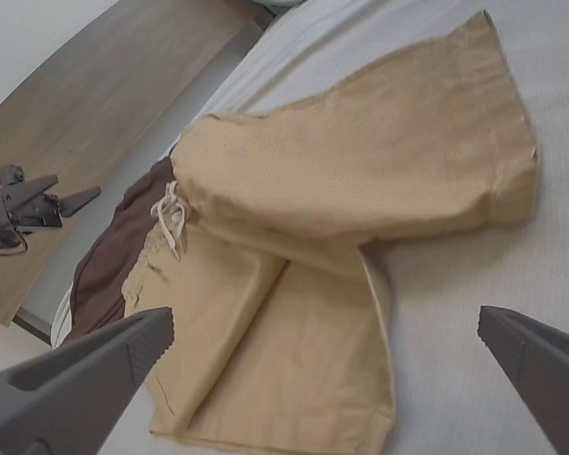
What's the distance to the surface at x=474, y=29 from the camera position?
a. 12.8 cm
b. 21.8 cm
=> b. 21.8 cm
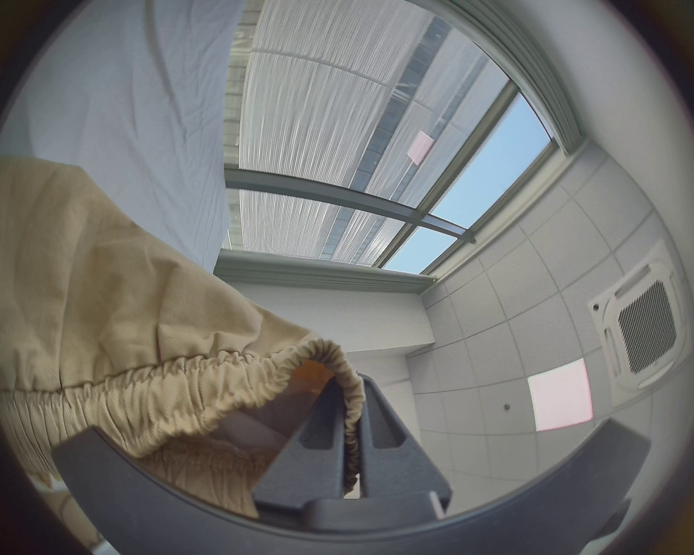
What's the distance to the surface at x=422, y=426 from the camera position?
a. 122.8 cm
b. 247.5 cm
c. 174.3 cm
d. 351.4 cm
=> b. 247.5 cm
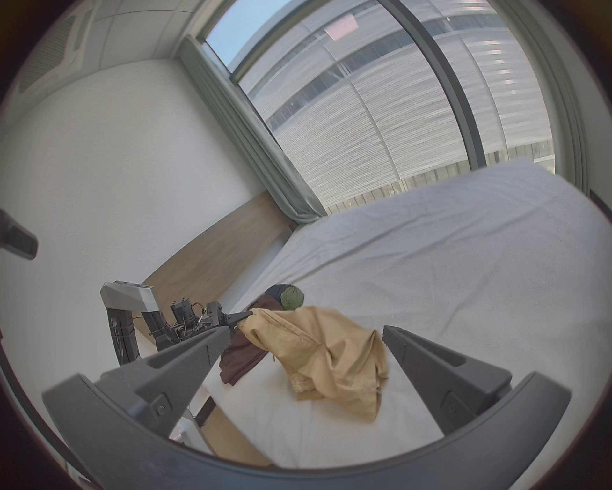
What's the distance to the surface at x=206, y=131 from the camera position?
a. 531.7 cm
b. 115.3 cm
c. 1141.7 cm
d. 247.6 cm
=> b. 115.3 cm
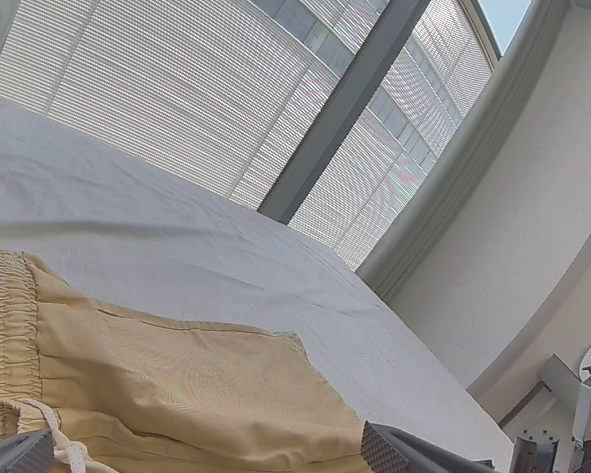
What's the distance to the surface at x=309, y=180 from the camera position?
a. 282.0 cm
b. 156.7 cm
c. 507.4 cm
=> b. 156.7 cm
